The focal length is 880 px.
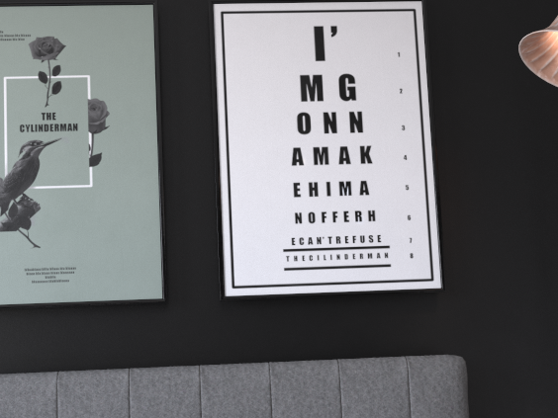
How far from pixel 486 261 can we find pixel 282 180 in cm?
79

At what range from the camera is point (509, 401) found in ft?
10.1

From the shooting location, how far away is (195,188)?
3106 millimetres

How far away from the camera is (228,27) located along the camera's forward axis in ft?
10.4

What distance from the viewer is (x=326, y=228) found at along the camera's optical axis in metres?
3.07

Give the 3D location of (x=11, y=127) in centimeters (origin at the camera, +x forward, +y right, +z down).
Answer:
(303, -92, -28)

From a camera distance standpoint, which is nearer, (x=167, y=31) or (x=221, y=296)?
(x=221, y=296)

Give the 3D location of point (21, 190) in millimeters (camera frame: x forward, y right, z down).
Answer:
(2997, -883, -64)

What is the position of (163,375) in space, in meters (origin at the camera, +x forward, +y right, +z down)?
(2.83, -0.38, 0.54)

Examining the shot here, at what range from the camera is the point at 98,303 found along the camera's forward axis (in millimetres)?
2943

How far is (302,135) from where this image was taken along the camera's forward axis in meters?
3.13

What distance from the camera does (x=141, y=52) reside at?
10.3 feet

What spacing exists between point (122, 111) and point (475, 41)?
132cm

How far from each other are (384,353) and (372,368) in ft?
0.58

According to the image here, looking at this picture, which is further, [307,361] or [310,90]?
[310,90]

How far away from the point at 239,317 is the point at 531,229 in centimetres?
110

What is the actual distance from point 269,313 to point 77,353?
674 millimetres

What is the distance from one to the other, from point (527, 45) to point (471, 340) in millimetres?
1047

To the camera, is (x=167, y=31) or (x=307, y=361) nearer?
(x=307, y=361)

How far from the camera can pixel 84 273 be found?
9.72ft

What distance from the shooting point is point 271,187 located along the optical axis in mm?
3081
